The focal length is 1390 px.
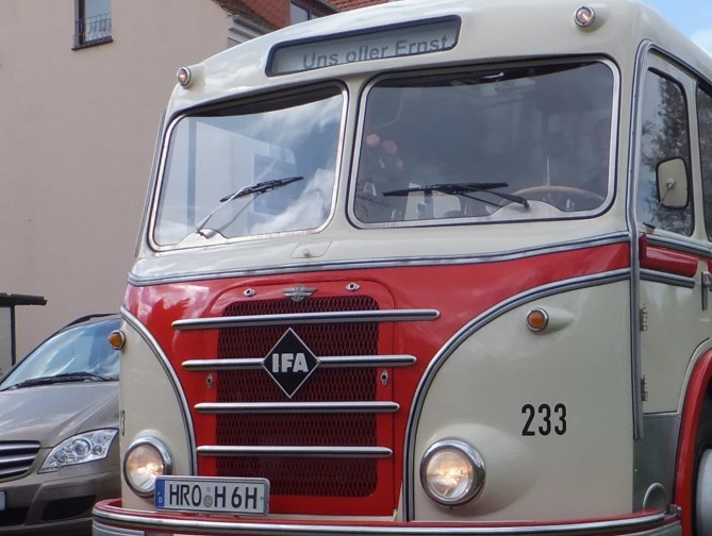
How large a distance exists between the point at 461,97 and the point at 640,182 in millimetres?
875

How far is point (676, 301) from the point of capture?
626 centimetres

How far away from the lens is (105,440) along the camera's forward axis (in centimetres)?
977

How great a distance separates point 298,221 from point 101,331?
543cm

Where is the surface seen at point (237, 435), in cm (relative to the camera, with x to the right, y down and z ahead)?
(-50, 72, 594)

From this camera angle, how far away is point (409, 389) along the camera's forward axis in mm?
5558

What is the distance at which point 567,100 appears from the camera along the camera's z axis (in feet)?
19.8

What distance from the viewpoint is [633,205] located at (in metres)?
5.86

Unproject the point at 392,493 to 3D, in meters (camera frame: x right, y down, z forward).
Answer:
(0.15, 0.91, 5.57)

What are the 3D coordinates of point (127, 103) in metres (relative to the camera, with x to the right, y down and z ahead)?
(-4.83, -3.47, 29.39)

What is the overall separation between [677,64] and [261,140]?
6.64ft

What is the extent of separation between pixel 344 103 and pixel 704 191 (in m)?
1.92

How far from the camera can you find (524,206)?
5878 mm

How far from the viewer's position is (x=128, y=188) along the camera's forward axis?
29201mm

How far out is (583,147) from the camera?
19.6 feet

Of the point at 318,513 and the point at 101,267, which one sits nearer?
the point at 318,513

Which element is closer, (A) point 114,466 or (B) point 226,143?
(B) point 226,143

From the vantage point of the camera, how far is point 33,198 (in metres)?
30.9

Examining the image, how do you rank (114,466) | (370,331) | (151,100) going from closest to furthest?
(370,331)
(114,466)
(151,100)

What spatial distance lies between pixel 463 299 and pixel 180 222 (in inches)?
72.5

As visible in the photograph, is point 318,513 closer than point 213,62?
Yes

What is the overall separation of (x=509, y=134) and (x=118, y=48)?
24.7m

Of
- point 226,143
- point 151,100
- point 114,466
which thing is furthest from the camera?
point 151,100
